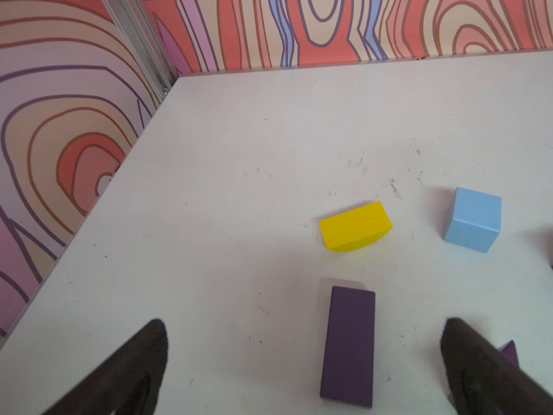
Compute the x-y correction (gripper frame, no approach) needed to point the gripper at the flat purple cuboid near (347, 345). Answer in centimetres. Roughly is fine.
right 3 cm; down 8 cm
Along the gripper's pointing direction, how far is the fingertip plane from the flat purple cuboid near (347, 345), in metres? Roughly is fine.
about 0.05 m
